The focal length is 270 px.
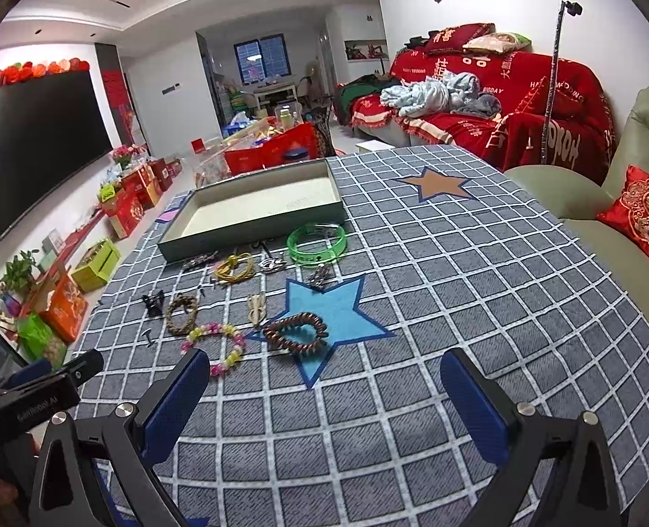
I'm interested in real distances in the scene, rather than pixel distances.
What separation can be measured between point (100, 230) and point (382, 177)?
2332 millimetres

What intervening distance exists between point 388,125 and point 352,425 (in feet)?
6.533

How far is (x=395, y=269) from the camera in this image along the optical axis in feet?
0.973

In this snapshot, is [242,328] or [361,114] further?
[361,114]

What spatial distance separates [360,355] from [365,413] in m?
0.053

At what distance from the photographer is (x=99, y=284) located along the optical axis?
54.62 inches

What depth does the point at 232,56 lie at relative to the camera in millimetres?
4526

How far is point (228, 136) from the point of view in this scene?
1205 millimetres

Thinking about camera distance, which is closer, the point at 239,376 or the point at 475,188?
the point at 239,376

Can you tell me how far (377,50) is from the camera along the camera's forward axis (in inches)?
143.95

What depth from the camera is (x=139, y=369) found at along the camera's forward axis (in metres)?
0.235

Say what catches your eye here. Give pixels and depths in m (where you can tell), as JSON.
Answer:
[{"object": "green bangle", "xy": [317, 244]}, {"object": "braided tan ring", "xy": [182, 314]}, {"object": "shallow grey-green tray", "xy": [260, 201], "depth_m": 0.487}, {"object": "brown coiled bracelet", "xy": [296, 331]}, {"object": "pastel beaded bracelet", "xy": [214, 348]}, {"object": "black clip", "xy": [153, 303], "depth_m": 0.298}]

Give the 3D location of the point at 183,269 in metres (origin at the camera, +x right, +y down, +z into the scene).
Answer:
(-0.205, 0.007, 0.363)

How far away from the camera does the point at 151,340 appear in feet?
0.869

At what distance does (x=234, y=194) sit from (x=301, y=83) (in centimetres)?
595.5

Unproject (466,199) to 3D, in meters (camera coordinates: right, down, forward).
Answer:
(0.231, -0.107, 0.396)

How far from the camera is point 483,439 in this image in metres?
0.062

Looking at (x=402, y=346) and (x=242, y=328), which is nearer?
(x=402, y=346)
